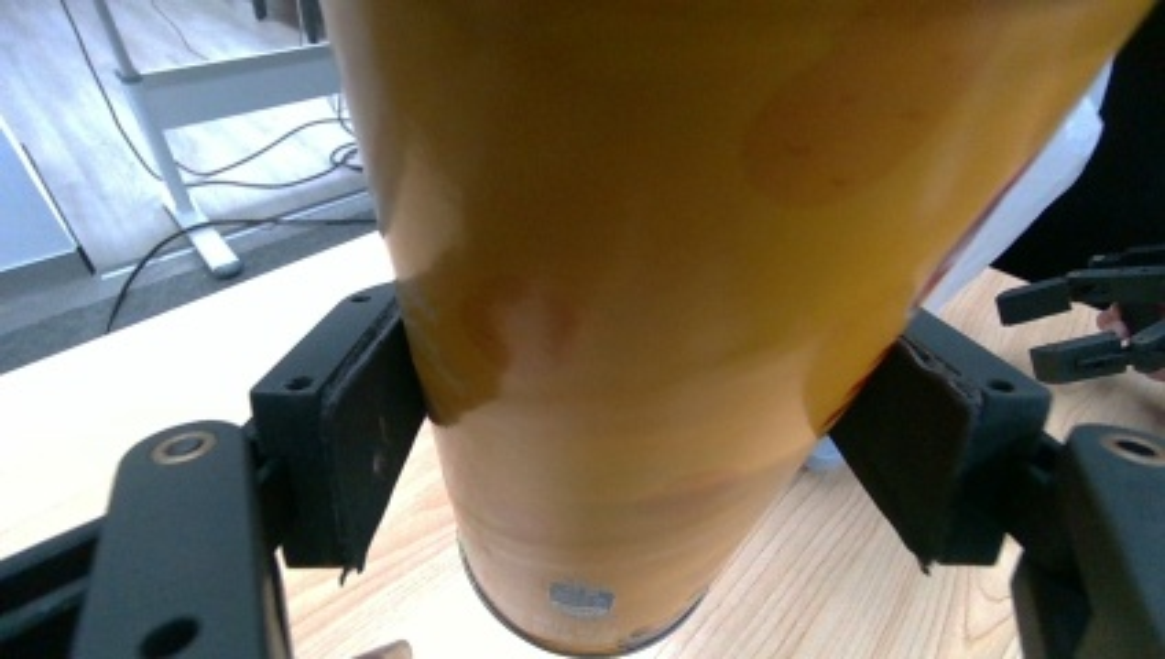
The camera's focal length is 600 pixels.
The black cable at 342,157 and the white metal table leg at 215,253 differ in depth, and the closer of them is the white metal table leg.
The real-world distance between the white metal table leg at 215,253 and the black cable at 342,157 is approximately 673 millimeters.
